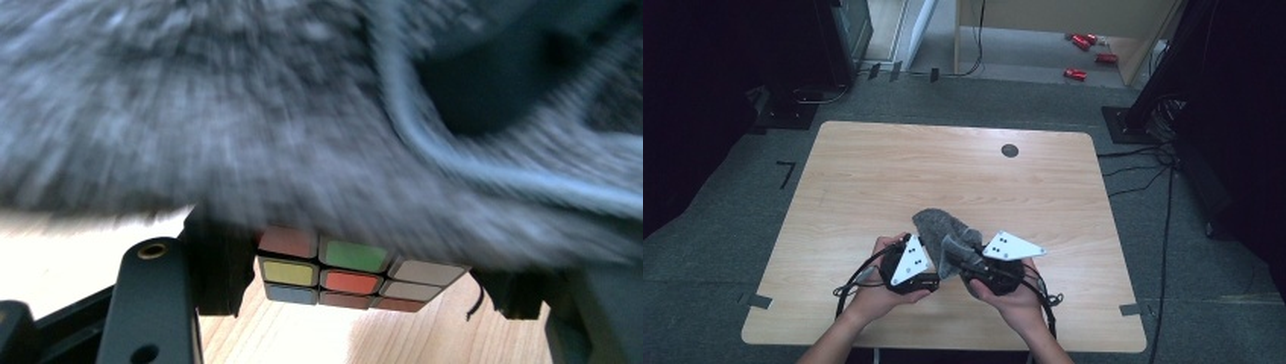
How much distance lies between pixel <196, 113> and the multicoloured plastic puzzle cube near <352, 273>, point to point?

Approximately 0.064 meters.

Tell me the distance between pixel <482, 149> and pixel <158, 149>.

Looks like 0.062 meters.

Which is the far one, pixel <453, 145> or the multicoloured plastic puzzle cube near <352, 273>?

Probably the multicoloured plastic puzzle cube near <352, 273>.

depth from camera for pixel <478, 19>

Around 0.054 meters.

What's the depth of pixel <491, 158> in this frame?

0.062 meters from the camera.

